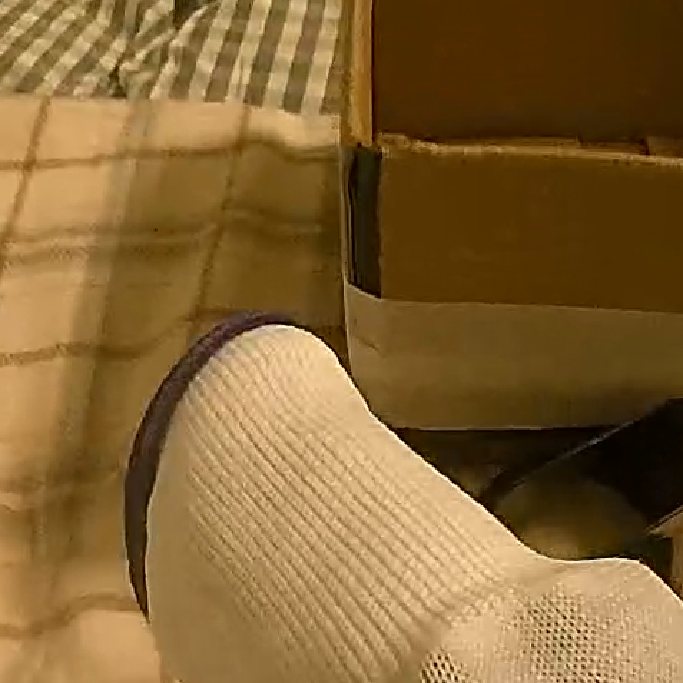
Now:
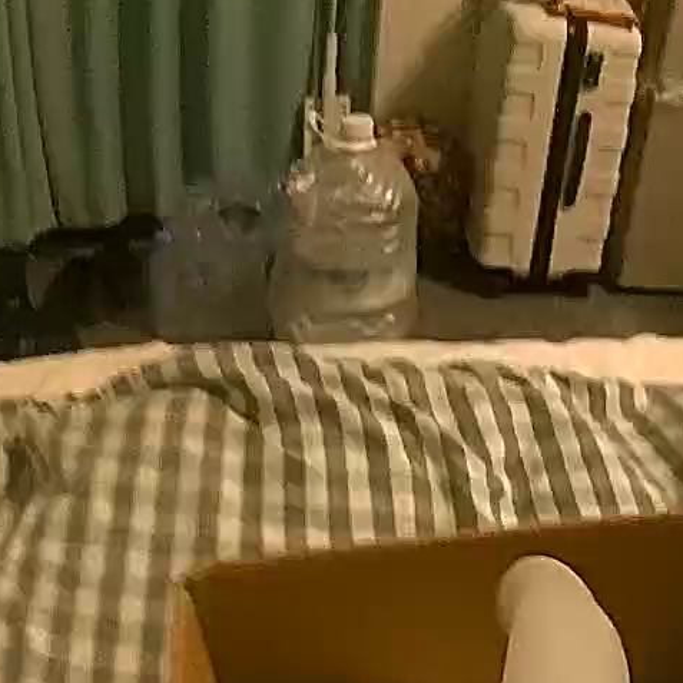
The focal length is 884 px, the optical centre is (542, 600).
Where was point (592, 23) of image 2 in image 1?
out of view
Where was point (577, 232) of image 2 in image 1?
hidden
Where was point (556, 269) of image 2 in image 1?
hidden
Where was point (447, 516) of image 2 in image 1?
hidden
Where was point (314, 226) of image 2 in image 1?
out of view
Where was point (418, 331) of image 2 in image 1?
hidden
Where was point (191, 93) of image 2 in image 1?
out of view
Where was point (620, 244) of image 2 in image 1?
out of view
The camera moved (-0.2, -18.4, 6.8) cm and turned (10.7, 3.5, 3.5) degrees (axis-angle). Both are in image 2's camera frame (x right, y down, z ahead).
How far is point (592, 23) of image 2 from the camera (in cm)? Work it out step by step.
Same point in image 1: out of view, so can't triangulate
Depth ≈ 140.9 cm
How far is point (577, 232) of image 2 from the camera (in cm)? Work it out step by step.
Same point in image 1: hidden, so can't triangulate
Depth ≈ 175.0 cm
